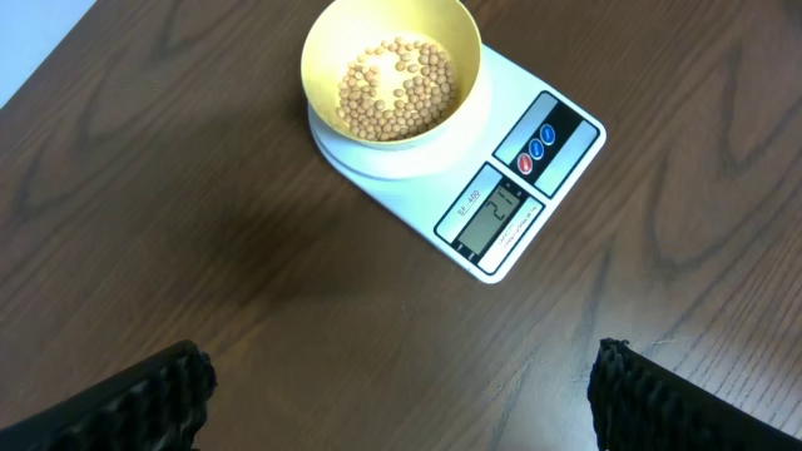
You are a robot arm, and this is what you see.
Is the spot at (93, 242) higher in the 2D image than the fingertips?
Yes
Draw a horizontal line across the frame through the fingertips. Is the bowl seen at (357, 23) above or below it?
Above
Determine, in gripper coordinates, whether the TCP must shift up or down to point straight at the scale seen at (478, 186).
Down
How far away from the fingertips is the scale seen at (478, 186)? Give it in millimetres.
Approximately 224mm
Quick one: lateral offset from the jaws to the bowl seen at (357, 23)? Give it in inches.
Left by 1.3in
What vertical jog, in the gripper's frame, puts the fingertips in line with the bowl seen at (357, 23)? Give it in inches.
Up by 2.9in
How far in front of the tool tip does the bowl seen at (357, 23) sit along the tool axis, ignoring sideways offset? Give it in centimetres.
Approximately 25.6cm
